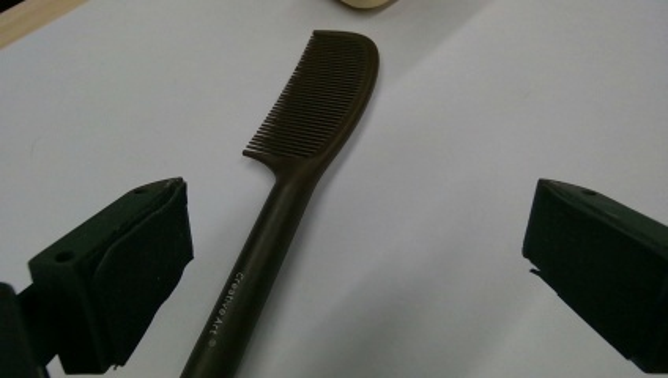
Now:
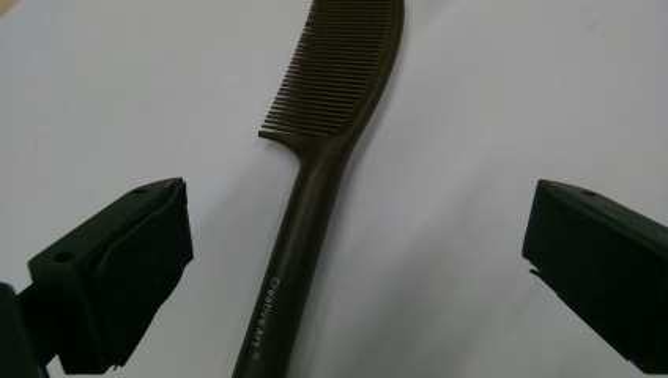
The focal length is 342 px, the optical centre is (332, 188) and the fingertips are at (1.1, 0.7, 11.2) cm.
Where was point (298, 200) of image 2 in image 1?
[270, 209]
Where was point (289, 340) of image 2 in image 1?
[245, 333]
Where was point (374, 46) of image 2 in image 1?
[350, 90]
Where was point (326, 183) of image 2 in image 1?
[297, 197]
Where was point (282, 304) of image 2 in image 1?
[244, 298]
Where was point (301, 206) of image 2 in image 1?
[272, 213]
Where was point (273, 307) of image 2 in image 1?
[235, 300]
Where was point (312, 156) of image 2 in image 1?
[287, 174]
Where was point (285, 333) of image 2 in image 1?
[243, 324]
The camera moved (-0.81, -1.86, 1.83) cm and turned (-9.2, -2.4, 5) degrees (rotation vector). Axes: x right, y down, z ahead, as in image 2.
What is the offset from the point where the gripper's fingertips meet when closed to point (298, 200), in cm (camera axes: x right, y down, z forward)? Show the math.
Same point in image 1: (270, 209)
Lens distortion: small
With the camera's turn undone = (270, 209) rotated by (9.2, 2.4, -5) degrees = (284, 159)
Disparity in y = 159 - 200 = -41 px
Pixels from centre = 159 - 188 = -29 px
Depth = (focal length · move down - pixels from centre · move ahead) / disparity = (342 · (-1.86) - (-29) · 1.83) / (-41) = (-636.12 - (-53.07)) / (-41) = -583.05 / (-41) = 14.2 cm
Right of the camera = (x - centre x) · depth / focal length = (298 - 332) · 14.2 / 342 = -1.4 cm
Down from the camera = (y - centre y) · depth / focal length = (200 - 188) · 14.2 / 342 = 0.5 cm
From the fingertips = (right, down, depth) - fingertips = (-1.4, 0.5, 14.2) - (1.1, 0.7, 11.2) = (-2.5, -0.2, 3.0) cm
Would the fingertips close on that exact spot? no
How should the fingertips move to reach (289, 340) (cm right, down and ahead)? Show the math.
Same point in image 1: (245, 333)
Lens distortion: small
With the camera's turn undone = (245, 333) rotated by (9.2, 2.4, -5) degrees = (274, 277)
Disparity in y = 277 - 340 = -63 px
Pixels from centre = 277 - 188 = 89 px
Depth = (focal length · move down - pixels from centre · move ahead) / disparity = (342 · (-1.86) - 89 · 1.83) / (-63) = (-636.12 - 162.87) / (-63) = -798.99 / (-63) = 12.7 cm
Right of the camera = (x - centre x) · depth / focal length = (289 - 332) · 12.7 / 342 = -1.6 cm
Down from the camera = (y - centre y) · depth / focal length = (340 - 188) · 12.7 / 342 = 5.6 cm
From the fingertips = (right, down, depth) - fingertips = (-1.6, 5.6, 12.7) - (1.1, 0.7, 11.2) = (-2.7, 4.9, 1.5) cm
Would the fingertips close on that exact spot? no
